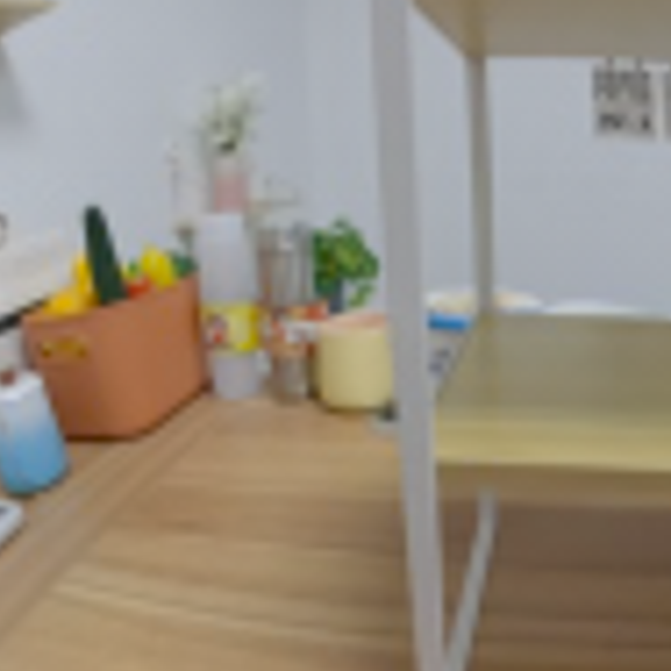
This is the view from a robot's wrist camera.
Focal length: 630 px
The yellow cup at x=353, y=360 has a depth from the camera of 24.9 inches.
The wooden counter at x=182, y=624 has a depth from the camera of 14.1 inches.
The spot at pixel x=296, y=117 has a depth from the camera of 76.9 inches.
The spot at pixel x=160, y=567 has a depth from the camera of 16.7 inches.
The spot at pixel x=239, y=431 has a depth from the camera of 25.6 inches.
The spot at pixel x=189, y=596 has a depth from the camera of 15.3 inches.
